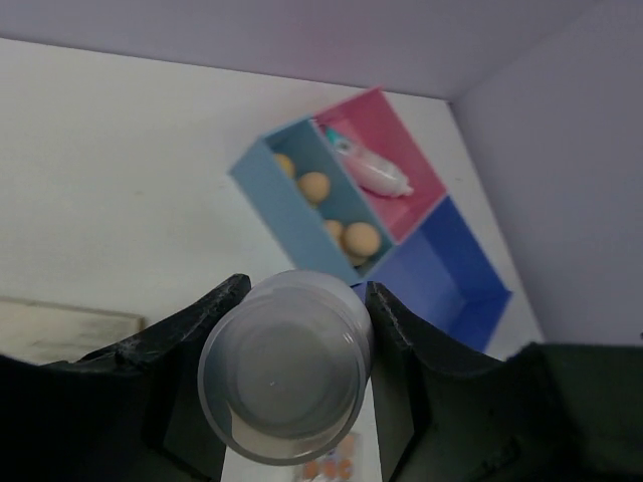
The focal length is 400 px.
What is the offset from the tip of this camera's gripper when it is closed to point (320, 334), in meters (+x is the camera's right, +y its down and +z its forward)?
(0.006, 0.005, -0.055)

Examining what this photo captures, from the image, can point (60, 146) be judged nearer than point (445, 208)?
Yes

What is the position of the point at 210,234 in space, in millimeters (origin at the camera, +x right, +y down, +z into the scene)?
(-107, -10, 380)

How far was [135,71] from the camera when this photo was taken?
38.5cm

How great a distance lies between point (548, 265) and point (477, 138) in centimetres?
27.4

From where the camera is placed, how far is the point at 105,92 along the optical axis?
36.1 centimetres

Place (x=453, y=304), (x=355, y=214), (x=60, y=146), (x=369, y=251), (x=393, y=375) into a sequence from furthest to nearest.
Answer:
(x=453, y=304), (x=355, y=214), (x=369, y=251), (x=60, y=146), (x=393, y=375)

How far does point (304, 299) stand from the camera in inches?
3.90

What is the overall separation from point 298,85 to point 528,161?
447mm

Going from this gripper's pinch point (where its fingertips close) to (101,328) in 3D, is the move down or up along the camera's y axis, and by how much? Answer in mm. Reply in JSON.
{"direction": "down", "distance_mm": 46}

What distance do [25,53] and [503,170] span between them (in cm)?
72.2

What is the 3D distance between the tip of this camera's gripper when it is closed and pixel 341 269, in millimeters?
235

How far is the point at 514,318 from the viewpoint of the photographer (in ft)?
2.169

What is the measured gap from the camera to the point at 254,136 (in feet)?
1.479

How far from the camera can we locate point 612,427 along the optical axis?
30 millimetres

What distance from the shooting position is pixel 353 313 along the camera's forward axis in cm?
10.6

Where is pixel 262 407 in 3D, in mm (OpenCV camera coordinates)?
(-14, 38, 93)

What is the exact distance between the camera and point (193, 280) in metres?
0.355

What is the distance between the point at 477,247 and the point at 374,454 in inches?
11.52

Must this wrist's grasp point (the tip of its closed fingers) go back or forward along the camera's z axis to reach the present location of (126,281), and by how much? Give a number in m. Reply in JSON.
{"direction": "forward", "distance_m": 0.171}

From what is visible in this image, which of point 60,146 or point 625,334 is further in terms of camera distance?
point 625,334

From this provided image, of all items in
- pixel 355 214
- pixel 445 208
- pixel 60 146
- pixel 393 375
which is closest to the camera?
pixel 393 375

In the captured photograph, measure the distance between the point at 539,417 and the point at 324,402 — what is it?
0.066 meters

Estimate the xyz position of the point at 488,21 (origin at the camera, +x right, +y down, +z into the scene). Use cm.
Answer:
(23.3, -31.1, 54.4)

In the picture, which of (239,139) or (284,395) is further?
(239,139)

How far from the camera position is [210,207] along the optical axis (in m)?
0.389

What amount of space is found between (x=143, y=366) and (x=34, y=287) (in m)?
0.278
